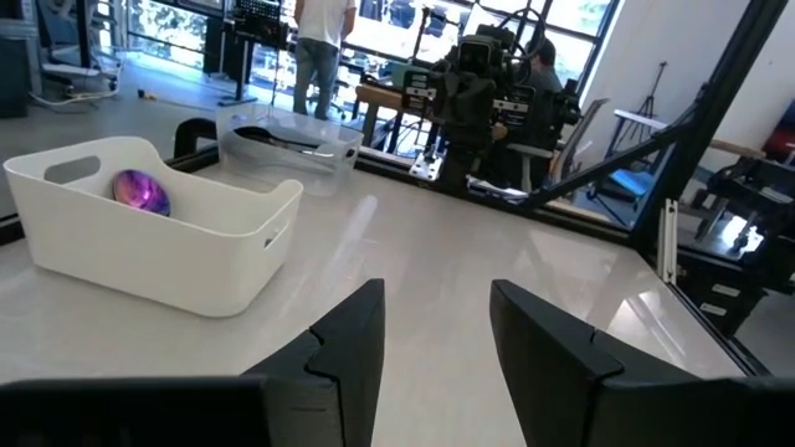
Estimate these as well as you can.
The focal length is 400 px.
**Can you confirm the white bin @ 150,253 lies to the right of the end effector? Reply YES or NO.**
NO

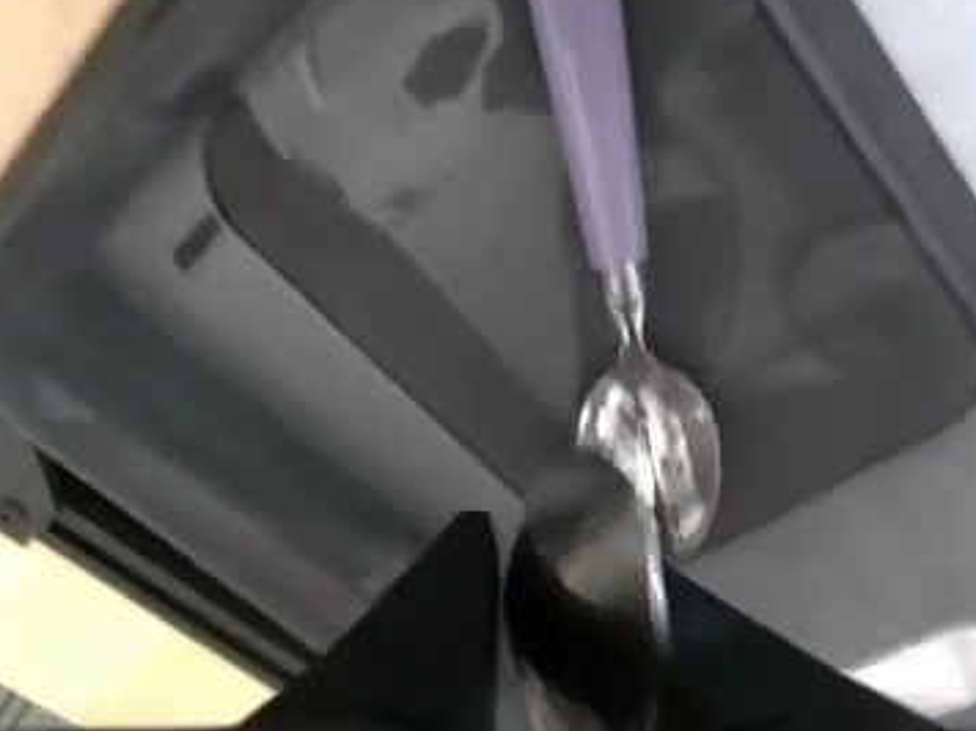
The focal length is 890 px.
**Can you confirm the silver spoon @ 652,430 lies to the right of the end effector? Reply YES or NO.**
YES

